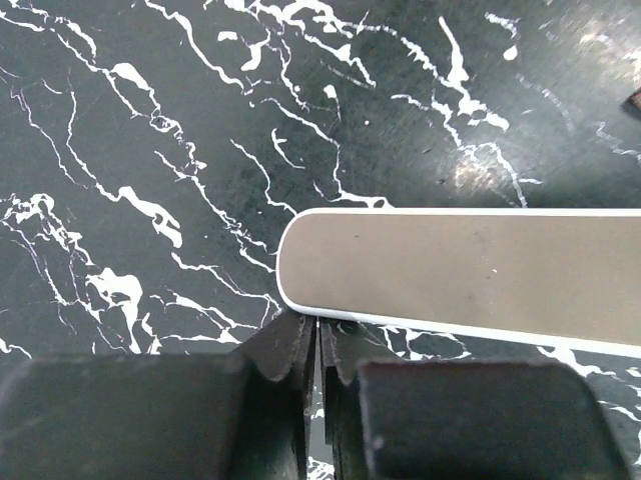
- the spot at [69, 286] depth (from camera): 24.8 cm
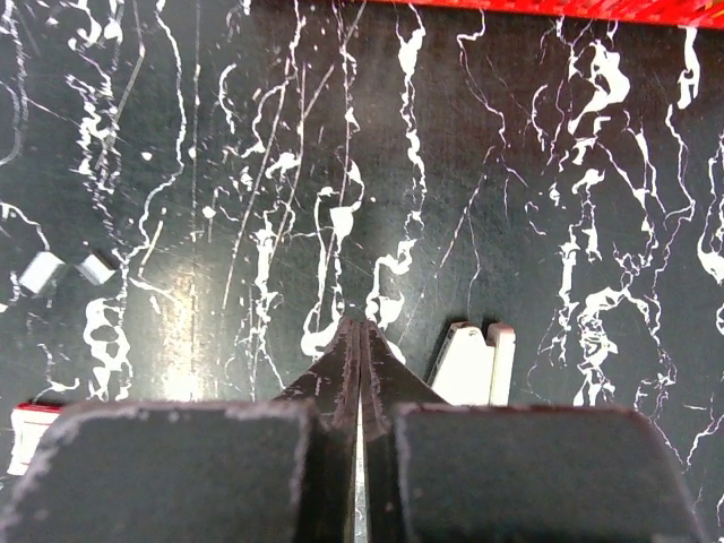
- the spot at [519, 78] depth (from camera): 27.1 cm
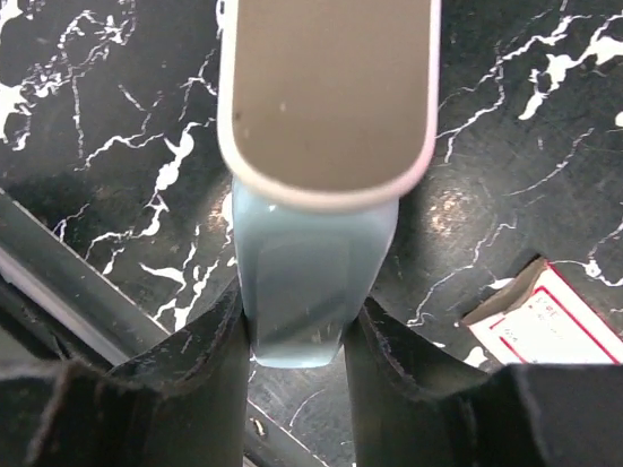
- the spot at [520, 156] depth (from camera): 17.3 cm
